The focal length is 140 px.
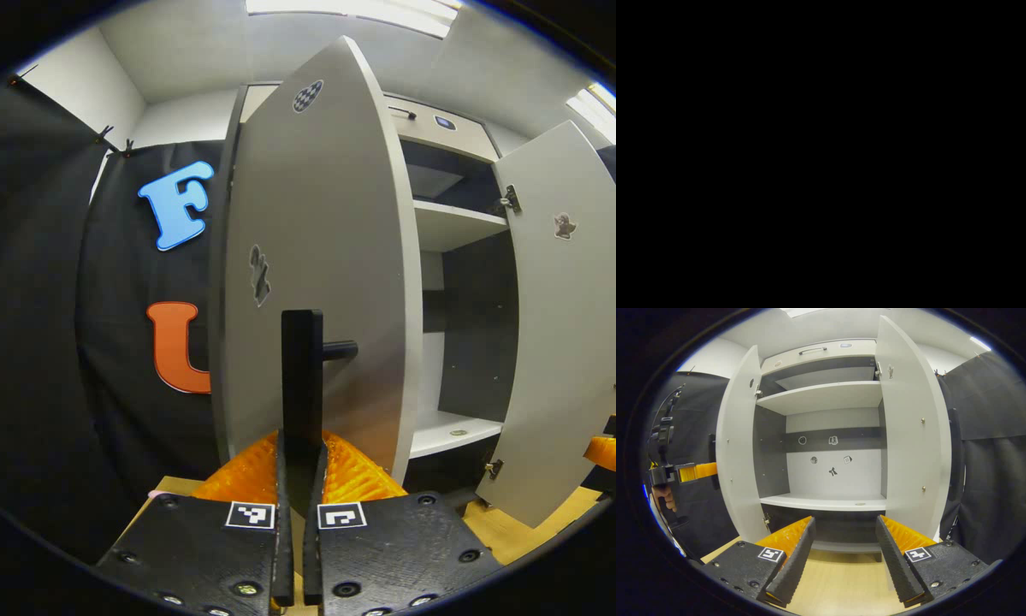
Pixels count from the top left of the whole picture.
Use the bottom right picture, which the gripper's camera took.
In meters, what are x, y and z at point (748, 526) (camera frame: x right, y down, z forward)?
(-0.317, 0.290, 0.448)

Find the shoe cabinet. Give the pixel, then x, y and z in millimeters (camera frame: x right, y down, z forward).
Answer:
(826, 474), at (28, 74, 685)

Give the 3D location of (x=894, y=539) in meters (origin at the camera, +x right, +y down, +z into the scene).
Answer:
(0.058, 0.074, 0.084)

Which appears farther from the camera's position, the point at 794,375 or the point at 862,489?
the point at 862,489

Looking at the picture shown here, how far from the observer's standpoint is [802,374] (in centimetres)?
48.0

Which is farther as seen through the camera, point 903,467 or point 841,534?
point 841,534

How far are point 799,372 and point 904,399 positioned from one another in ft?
1.610

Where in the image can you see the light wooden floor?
(839, 586)

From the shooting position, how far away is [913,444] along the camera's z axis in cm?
16.5

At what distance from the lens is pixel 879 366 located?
0.292 metres

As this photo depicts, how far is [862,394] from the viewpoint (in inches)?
17.01

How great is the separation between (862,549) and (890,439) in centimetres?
50.3

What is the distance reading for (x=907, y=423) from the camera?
0.598ft

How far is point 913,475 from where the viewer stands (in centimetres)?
17.2

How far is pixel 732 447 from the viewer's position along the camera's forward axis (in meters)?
0.451

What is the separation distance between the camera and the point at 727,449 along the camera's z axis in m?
0.437

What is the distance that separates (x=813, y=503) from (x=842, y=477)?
243 millimetres

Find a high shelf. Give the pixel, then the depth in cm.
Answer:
(822,395), 45.3 cm

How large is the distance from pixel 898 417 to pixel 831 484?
519mm

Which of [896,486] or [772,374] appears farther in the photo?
[772,374]
